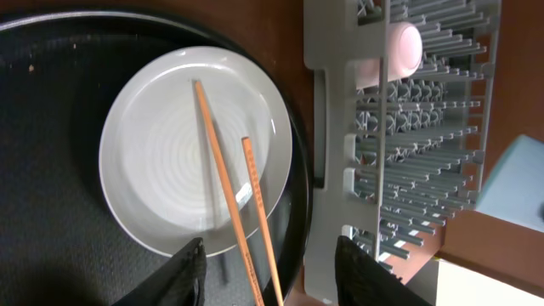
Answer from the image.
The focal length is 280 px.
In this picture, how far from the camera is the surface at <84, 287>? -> I'd say 0.207 m.
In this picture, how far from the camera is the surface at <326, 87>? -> I'd say 0.322 m.
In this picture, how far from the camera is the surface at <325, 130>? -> I'd say 0.333 m.
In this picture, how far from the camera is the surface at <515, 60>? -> I'd say 0.579 m.
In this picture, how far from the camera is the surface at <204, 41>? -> I'd say 0.234 m.
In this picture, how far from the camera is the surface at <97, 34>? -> I'd say 0.193 m.
